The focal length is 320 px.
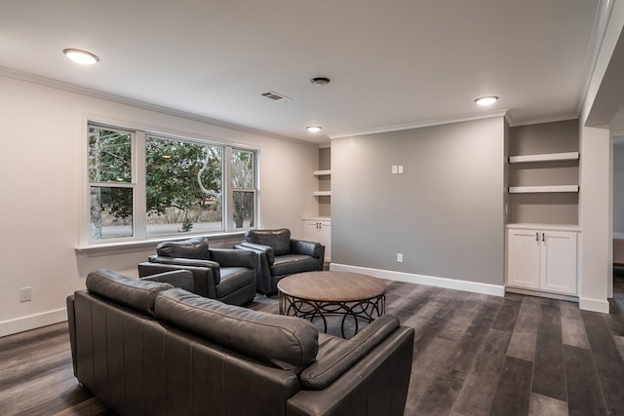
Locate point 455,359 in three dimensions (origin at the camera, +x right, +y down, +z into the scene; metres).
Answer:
(1.10, 1.17, 2.49)

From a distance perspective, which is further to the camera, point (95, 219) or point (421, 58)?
point (95, 219)

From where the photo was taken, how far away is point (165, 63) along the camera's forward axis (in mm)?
2723

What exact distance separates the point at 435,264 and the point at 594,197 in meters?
1.93

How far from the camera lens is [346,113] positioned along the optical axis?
421 cm

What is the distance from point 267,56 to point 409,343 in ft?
7.49

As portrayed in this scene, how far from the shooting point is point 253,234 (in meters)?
4.66

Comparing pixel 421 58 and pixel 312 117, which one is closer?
pixel 421 58

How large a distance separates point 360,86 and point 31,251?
3495 millimetres

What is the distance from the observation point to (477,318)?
3.38 meters

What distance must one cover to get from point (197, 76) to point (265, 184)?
259cm

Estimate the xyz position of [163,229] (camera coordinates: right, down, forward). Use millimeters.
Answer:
(-1929, 278, 4215)

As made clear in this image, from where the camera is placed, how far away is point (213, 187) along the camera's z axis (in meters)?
4.80

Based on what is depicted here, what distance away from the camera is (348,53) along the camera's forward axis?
2.52 m

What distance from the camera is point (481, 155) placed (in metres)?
4.21

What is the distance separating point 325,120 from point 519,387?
3.61 metres

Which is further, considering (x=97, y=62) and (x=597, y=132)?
(x=597, y=132)

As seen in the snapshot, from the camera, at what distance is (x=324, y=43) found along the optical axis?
2357 mm

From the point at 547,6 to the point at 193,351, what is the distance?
2.61 m

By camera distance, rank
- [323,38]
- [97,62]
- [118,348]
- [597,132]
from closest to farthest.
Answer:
[118,348], [323,38], [97,62], [597,132]

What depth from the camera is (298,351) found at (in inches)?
43.0

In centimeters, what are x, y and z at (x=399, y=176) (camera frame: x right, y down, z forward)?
(132, -47, 492)

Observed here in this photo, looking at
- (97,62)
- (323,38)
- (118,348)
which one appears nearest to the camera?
(118,348)
